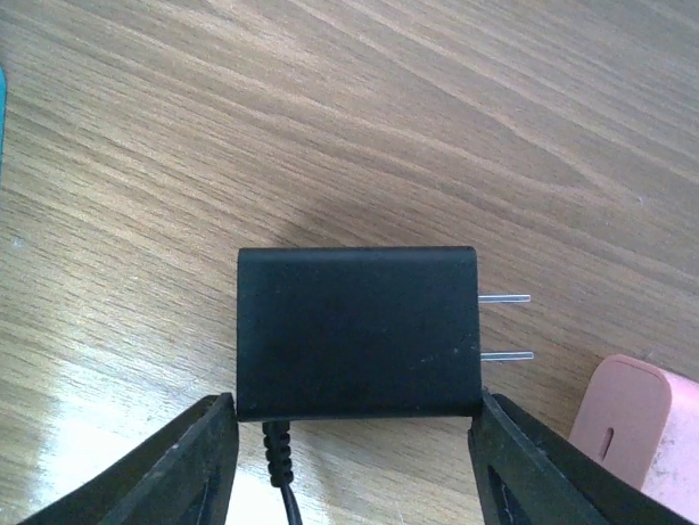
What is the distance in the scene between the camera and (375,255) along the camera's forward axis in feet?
0.296

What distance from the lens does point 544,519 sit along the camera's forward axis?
6.1 cm

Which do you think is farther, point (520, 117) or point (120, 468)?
point (520, 117)

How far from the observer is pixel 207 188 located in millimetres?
111

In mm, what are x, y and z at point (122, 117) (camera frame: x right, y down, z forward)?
(-56, -36, 110)

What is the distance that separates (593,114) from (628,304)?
0.168 feet

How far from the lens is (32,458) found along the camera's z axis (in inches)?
4.34

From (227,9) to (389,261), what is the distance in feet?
0.251

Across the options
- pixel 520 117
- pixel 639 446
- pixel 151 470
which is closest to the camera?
pixel 151 470

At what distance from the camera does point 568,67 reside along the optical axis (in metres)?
0.115

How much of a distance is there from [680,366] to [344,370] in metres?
0.096

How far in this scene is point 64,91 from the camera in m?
0.109

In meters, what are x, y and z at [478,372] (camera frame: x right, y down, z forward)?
(0.026, 0.022, 0.088)

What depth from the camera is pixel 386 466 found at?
0.115 m

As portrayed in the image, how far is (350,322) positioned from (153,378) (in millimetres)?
57

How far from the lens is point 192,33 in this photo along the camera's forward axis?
11.0cm

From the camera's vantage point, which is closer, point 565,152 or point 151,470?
point 151,470

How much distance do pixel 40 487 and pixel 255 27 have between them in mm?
127

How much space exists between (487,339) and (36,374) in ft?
0.374

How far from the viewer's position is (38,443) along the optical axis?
0.361 ft

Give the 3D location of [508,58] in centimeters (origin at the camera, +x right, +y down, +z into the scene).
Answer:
(4.1, -5.3, 11.4)

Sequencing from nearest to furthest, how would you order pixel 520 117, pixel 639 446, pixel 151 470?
pixel 151 470, pixel 639 446, pixel 520 117

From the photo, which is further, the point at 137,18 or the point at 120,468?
the point at 137,18
